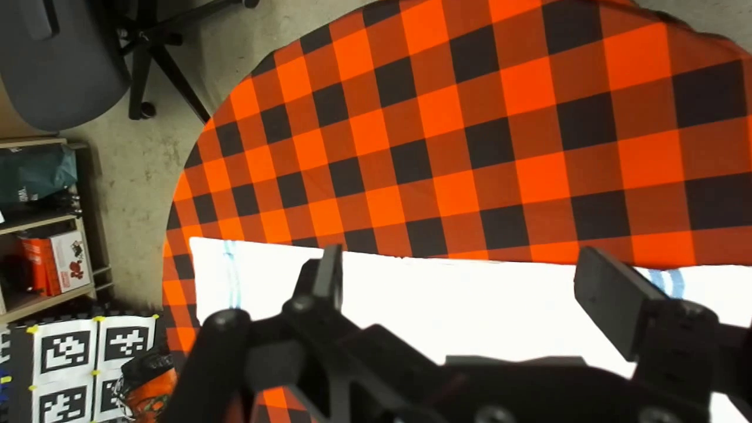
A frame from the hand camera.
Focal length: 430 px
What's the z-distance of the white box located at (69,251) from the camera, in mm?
1866 mm
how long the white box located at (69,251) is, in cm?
25.3 cm
